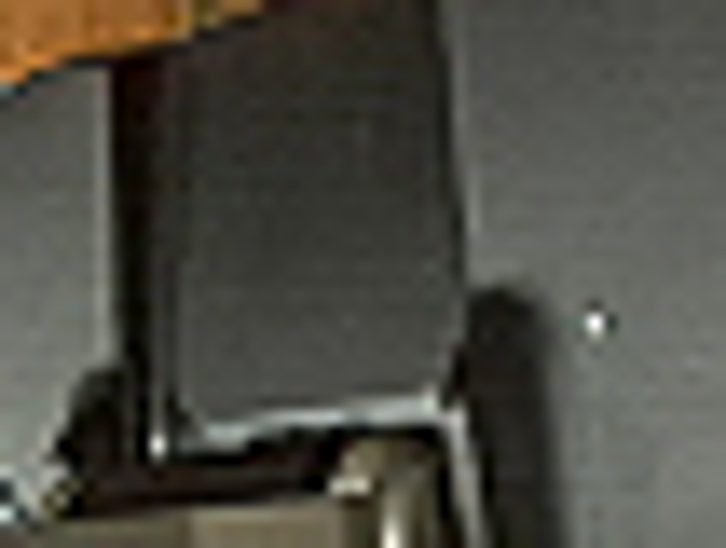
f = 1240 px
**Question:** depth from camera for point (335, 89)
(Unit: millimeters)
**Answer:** 634 mm

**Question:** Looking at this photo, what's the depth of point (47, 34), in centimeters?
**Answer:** 102.7 cm

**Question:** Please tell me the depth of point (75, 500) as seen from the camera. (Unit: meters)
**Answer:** 0.501 m

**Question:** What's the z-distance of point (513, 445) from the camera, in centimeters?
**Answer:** 50.4 cm

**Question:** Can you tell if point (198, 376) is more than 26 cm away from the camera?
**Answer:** Yes

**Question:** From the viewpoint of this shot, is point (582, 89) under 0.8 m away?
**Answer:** Yes

